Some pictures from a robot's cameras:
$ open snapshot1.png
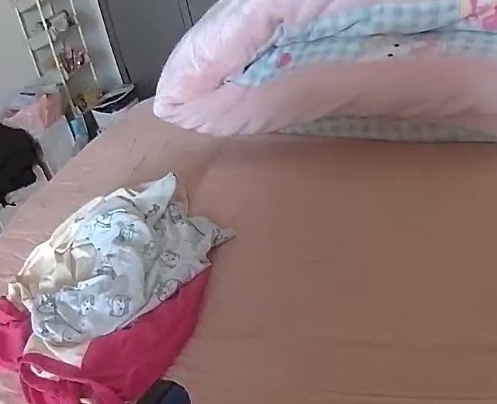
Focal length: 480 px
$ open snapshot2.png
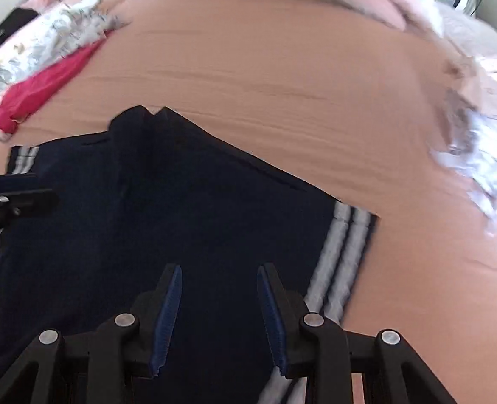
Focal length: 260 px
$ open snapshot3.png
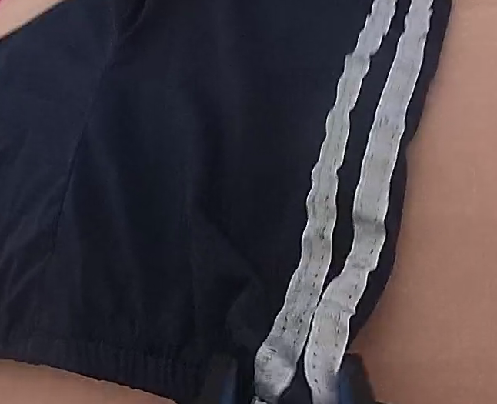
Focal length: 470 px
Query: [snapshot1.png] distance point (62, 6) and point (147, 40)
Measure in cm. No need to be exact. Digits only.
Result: 55
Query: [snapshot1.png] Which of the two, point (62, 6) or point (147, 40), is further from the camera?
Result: point (147, 40)
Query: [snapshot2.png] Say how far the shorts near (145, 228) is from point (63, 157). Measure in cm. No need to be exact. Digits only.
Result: 14
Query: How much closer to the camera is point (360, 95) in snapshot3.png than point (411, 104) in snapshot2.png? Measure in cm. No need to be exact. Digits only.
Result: 13
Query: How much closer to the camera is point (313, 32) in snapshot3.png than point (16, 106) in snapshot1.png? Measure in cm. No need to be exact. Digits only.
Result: 180
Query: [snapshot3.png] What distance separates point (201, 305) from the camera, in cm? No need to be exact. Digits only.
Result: 15
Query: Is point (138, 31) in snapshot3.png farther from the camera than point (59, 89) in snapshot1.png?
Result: No
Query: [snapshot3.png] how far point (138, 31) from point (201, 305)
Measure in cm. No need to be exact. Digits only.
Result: 15
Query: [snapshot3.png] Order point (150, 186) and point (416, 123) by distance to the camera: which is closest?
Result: point (416, 123)
